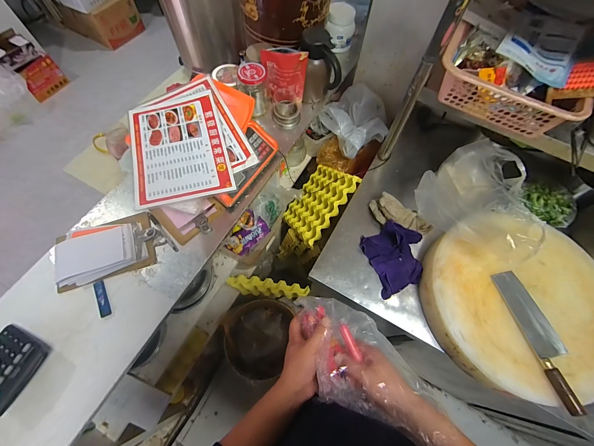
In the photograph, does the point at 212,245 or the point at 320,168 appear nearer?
the point at 212,245

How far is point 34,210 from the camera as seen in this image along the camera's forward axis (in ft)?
6.183

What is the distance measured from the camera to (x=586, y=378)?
609 mm

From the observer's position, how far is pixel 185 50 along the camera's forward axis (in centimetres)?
129.3

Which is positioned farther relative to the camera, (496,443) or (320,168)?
(496,443)

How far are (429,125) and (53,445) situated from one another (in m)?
1.362

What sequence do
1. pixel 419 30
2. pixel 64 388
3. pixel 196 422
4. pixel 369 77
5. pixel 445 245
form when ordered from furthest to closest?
1. pixel 196 422
2. pixel 369 77
3. pixel 419 30
4. pixel 445 245
5. pixel 64 388

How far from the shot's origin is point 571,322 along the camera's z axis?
2.174 ft

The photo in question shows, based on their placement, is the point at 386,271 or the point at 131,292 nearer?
the point at 131,292

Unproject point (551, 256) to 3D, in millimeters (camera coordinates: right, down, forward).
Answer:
(687, 91, 727)

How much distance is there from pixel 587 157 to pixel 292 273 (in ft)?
3.503

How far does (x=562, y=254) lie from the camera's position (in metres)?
0.730

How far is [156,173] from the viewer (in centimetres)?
61.0

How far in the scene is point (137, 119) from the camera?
67.2 cm

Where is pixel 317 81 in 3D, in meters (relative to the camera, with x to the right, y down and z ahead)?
(0.066, -0.450, 0.867)

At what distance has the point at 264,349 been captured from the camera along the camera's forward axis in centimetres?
109.8

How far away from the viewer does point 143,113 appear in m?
0.680

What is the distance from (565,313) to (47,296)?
122.5 centimetres

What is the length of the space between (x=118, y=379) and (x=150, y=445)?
0.894m

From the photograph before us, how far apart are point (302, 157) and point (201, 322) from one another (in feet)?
2.584

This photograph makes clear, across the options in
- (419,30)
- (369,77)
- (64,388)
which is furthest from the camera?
(369,77)

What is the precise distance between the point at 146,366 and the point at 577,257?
125.9cm

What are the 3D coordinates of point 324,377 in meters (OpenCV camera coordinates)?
(0.046, 0.260, 0.451)
